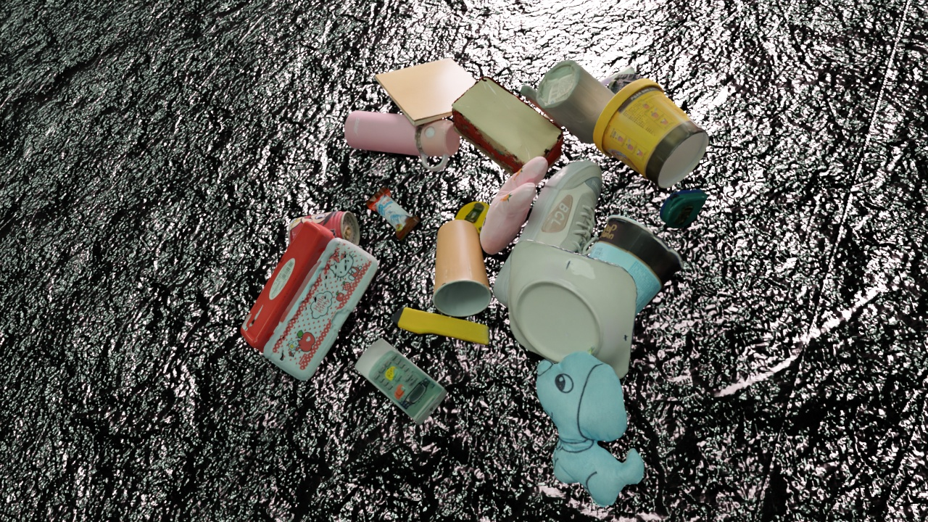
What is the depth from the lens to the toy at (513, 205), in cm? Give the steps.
Opposite edges: (532, 158), (490, 254)
Actual span across the view ≈ 14.2 cm
Apparent span = √((532 − 490)² + (254 − 158)²) = 105 px
Focal length ≈ 670 px
Distance = focal length × actual span ÷ apparent span = 670 × 14.2 ÷ 105 = 90.6 cm
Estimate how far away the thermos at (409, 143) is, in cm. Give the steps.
Opposite edges: (344, 134), (458, 148)
Actual span across the view ≈ 19.3 cm
Apparent span = √((458 − 344)² + (148 − 134)²) = 115 px
Distance = focal length × actual span ÷ apparent span = 670 × 19.3 ÷ 115 = 112.4 cm
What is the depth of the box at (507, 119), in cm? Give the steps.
Opposite edges: (461, 95), (553, 163)
Actual span across the view ≈ 17.1 cm
Apparent span = √((553 − 461)² + (163 − 95)²) = 114 px
Distance = focal length × actual span ÷ apparent span = 670 × 17.1 ÷ 114 = 100.5 cm
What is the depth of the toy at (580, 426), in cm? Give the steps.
Opposite edges: (566, 356), (610, 505)
Actual span across the view ≈ 17.2 cm
Apparent span = √((610 − 566)² + (505 − 356)²) = 155 px
Distance = focal length × actual span ÷ apparent span = 670 × 17.2 ÷ 155 = 74.3 cm
